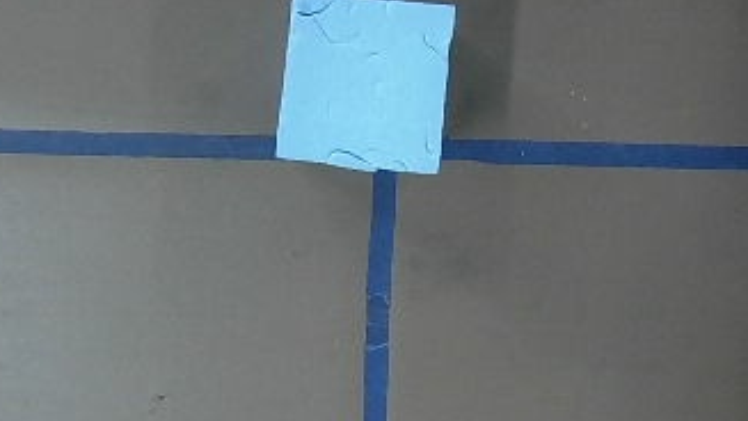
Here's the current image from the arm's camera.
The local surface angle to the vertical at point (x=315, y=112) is 85 deg.
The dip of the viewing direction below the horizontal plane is 83 deg.
